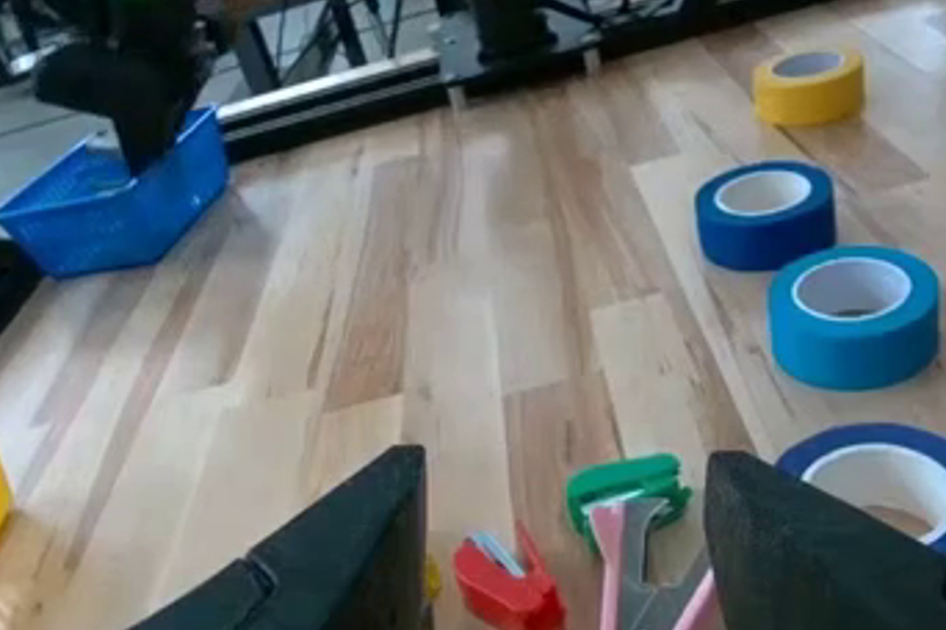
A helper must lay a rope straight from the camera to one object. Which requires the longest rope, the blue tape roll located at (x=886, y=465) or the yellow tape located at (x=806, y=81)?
the yellow tape
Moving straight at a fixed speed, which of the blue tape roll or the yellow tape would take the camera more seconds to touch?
the yellow tape
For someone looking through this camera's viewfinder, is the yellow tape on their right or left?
right
